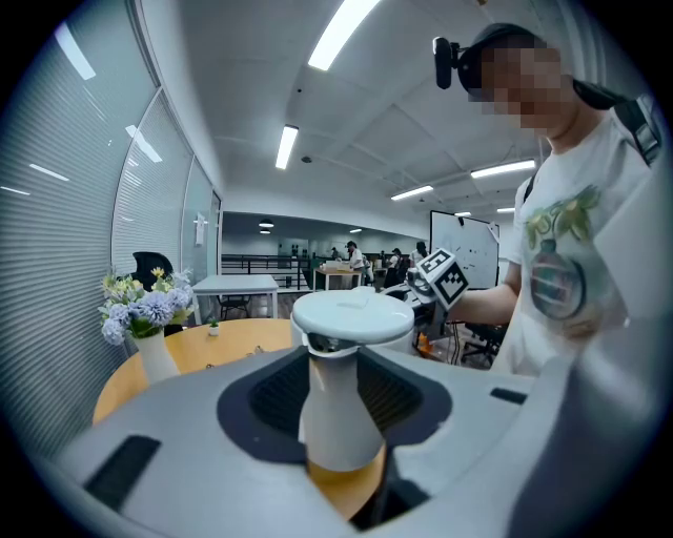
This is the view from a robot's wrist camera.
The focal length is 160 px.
the spot at pixel 324,277 z-depth: 4.3 m.
the spot at pixel 297,233 camera range: 5.2 m.
the spot at pixel 245,235 depth (from camera): 4.6 m.
the spot at pixel 266,287 depth: 1.7 m.
measured depth of the spot at pixel 345,183: 4.4 m.
